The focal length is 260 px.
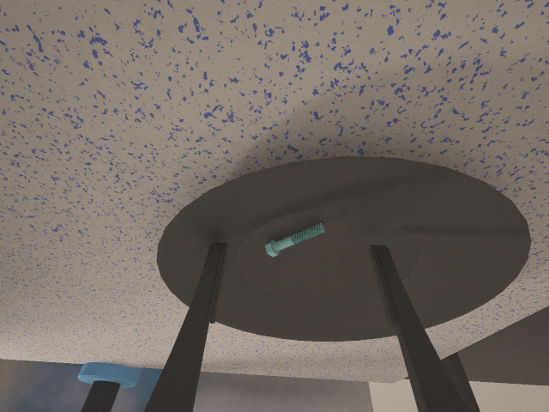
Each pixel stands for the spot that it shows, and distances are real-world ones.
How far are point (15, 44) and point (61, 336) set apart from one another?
0.361 meters

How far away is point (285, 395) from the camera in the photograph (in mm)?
536

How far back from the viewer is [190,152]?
10.9 cm

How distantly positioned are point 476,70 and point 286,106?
60 mm

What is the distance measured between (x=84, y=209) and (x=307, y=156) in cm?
12.1

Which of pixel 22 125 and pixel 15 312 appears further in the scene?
pixel 15 312

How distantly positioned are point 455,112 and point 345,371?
39.8 centimetres

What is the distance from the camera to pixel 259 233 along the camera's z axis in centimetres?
14.2

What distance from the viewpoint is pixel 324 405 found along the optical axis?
1.729 ft

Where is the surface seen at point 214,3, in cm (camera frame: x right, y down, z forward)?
(-1.7, -5.6, 7.2)

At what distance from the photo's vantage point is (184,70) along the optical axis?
8.6 centimetres

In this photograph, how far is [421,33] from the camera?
75mm

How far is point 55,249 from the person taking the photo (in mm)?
171

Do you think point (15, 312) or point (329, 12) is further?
point (15, 312)

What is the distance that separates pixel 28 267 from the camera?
0.190m

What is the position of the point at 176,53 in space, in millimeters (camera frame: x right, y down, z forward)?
(-31, -48, 82)

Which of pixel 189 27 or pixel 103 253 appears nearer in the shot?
pixel 189 27
